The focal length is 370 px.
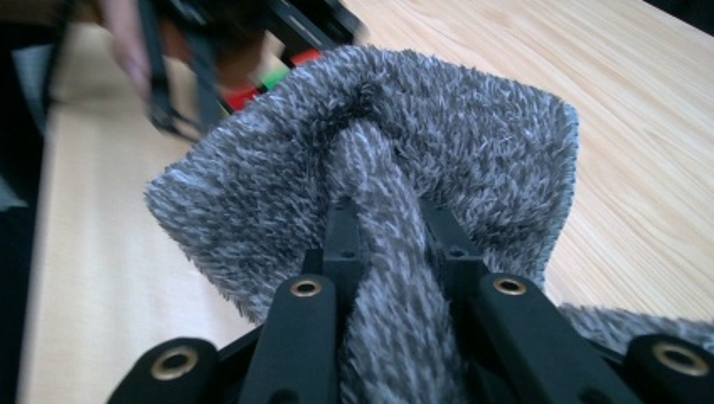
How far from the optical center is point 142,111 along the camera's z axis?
0.924 ft

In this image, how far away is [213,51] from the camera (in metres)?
0.166

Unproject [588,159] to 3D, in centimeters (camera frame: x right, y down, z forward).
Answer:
(16.7, -3.1, 26.2)

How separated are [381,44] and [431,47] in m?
0.048

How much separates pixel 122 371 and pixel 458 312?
0.172 m

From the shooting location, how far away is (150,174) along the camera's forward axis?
24.4cm

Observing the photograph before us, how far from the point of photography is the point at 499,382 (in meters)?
0.060

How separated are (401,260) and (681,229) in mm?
244

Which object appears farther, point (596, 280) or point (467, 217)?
point (596, 280)

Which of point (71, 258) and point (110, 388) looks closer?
point (110, 388)

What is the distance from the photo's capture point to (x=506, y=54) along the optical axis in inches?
13.46

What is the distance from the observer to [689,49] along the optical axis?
0.354m

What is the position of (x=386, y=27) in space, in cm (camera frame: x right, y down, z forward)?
(3.0, -17.5, 36.7)

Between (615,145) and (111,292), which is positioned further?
(615,145)

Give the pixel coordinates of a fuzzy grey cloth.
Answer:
(371, 169)

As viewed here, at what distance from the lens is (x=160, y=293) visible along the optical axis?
19.4 cm

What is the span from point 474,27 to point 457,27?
0.057 feet

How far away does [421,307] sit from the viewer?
7.1cm
